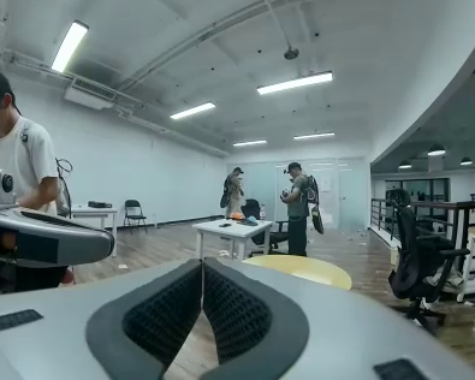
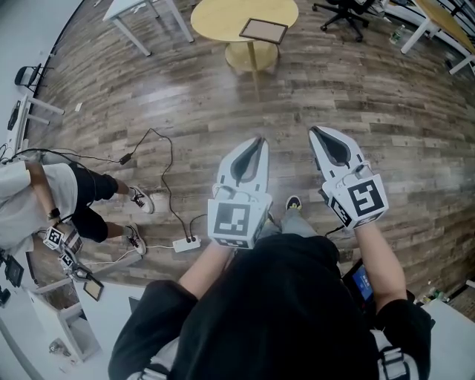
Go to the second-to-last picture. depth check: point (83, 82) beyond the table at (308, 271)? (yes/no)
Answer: yes
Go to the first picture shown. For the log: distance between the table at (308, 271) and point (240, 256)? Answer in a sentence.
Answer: Taking depth into account, the table at (308, 271) and point (240, 256) are 0.80 m apart.
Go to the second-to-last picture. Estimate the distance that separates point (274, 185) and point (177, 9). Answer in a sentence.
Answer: In the real scene, point (274, 185) and point (177, 9) are separated by 6.21 m, point to point.
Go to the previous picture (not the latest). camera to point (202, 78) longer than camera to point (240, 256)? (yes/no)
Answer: yes
